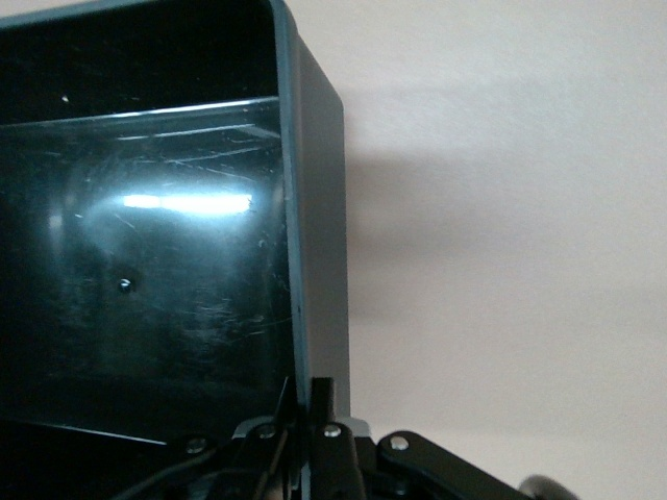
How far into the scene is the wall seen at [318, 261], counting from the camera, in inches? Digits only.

6.0

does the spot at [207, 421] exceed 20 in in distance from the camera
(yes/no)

No.

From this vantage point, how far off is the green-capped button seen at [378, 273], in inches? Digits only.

Not in view.

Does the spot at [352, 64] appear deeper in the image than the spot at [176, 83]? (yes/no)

Yes.

